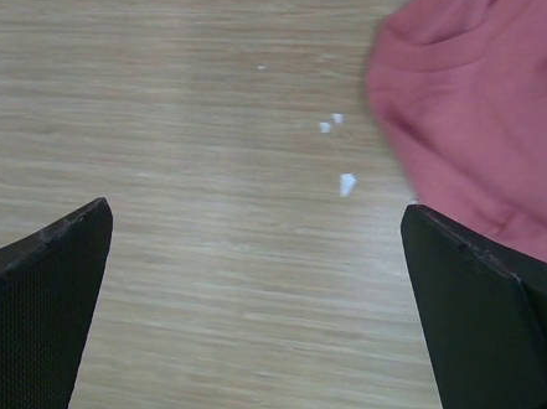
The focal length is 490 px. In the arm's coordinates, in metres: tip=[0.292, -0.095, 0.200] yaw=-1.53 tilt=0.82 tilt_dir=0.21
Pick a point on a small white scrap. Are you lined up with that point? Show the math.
Small white scrap: at (349, 180)
Going straight down, the gripper lands at: (311, 162)
Error right in the picture ≈ 0.025 m
Error up in the picture ≈ -0.011 m
Picture right, in the arm's axes = (cos(yaw), sin(yaw)) = (cos(-1.53), sin(-1.53)) = (0.041, -0.999)
Picture up, in the arm's axes = (-sin(yaw), cos(yaw)) = (0.999, 0.041)
Move = error right × picture right + error up × picture up = 0.025 × (0.041, -0.999) + (-0.011) × (0.999, 0.041) = (-0.010, -0.025) m
Goal = tip + move = (0.292, -0.095) + (-0.010, -0.025) = (0.282, -0.120) m
Length of the move = √((-0.010)² + (-0.025)²) = 0.027 m
Lined up (within 0.02 m)? 0.027 ≥ 0.02, so no
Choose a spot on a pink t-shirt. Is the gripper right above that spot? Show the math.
Pink t-shirt: at (516, 78)
Going straight down, the gripper lands at: (311, 162)
Error right in the picture ≈ 0.128 m
Error up in the picture ≈ 0.056 m
Picture right, in the arm's axes = (cos(yaw), sin(yaw)) = (cos(-1.53), sin(-1.53)) = (0.041, -0.999)
Picture up, in the arm's axes = (-sin(yaw), cos(yaw)) = (0.999, 0.041)
Move = error right × picture right + error up × picture up = 0.128 × (0.041, -0.999) + 0.056 × (0.999, 0.041) = (0.061, -0.126) m
Goal = tip + move = (0.292, -0.095) + (0.061, -0.126) = (0.353, -0.221) m
Length of the move = √(0.061² + (-0.126)²) = 0.140 m
Lined up (within 0.02 m)? 0.140 ≥ 0.02, so no
